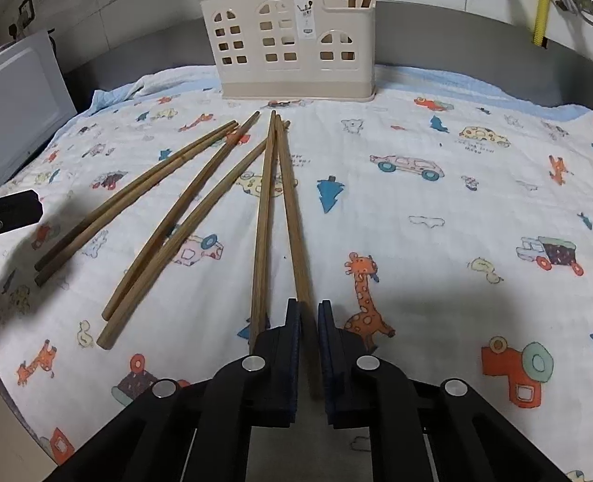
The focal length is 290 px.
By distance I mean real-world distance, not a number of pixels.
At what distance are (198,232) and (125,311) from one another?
6.8 cm

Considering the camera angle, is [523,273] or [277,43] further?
[277,43]

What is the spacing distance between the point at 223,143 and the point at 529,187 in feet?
0.886

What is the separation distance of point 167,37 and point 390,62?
0.371 metres

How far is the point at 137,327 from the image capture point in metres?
0.136

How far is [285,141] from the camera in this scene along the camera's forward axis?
230 mm

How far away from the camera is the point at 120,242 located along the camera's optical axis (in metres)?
0.182

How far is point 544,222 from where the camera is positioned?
0.147 metres

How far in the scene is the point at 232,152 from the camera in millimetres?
236

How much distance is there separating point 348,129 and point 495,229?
15.1 centimetres

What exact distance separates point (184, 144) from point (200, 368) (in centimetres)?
22.1

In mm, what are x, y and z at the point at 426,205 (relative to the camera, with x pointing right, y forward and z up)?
(83, 170, 23)

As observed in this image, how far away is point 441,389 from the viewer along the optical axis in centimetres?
6.4

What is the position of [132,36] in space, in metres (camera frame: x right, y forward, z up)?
(-0.328, 0.389, 0.399)

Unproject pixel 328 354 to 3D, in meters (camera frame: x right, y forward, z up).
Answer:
(0.010, 0.088, -0.037)

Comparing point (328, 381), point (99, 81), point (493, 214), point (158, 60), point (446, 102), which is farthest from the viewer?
point (99, 81)

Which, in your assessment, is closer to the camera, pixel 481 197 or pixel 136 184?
pixel 481 197

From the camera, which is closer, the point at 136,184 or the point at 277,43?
the point at 136,184

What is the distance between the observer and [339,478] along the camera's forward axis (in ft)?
0.269

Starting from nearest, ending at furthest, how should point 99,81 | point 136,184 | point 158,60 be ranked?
1. point 136,184
2. point 158,60
3. point 99,81

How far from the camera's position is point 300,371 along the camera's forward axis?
0.377 feet

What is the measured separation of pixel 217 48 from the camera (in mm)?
279

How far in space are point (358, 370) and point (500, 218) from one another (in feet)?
0.492
